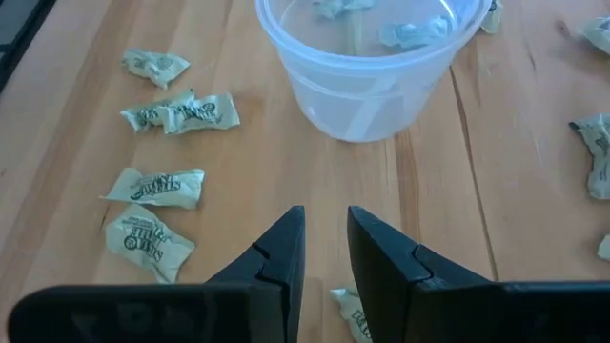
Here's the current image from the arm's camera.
Q1. What's the depth of the small sachet at (208, 112) in this frame?
A1. About 217 millimeters

Q2. need width of the packet at (140, 238)
A2. About 27 millimeters

Q3. At what distance from the camera does the packet at (140, 238) appear?
A3. About 180 millimeters

